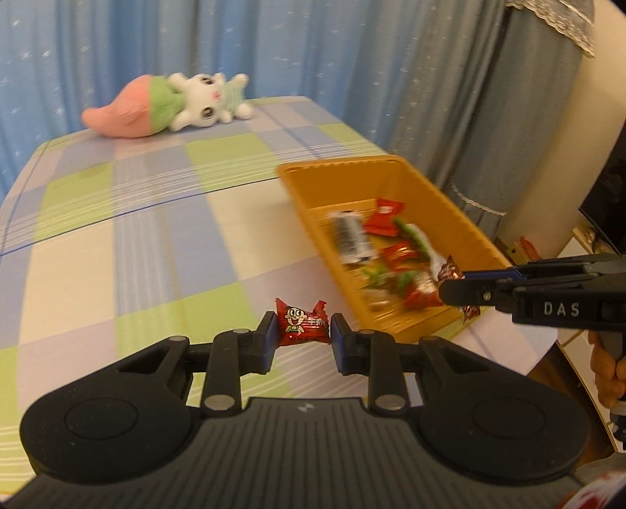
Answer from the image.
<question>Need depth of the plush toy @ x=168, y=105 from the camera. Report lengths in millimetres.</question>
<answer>Roughly 492 millimetres.</answer>
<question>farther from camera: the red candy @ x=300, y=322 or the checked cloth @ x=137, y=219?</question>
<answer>The checked cloth.</answer>
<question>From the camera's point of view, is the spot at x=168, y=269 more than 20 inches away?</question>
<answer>No.</answer>
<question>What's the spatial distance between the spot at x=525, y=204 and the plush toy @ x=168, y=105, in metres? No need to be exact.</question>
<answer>Roughly 1.69 metres.</answer>
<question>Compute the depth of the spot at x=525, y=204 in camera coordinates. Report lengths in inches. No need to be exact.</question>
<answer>Roughly 50 inches.</answer>
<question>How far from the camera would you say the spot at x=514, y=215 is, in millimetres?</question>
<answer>Roughly 1359 millimetres.</answer>
